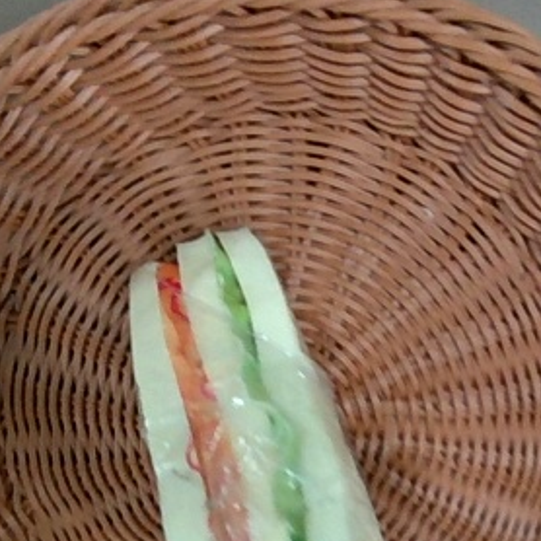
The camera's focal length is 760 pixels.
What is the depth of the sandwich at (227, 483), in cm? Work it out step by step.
Real size ~ 5.4 cm
Edges: (159, 496), (352, 460)
Size in pixels = sqrt((352 - 159)**2 + (496 - 460)**2) = 196 px
Depth = focal length * real size / size in pixels = 760 * 5.4 / 196 = 20.9 cm
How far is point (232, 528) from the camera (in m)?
0.19
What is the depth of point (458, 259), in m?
0.27
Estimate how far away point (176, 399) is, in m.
0.22
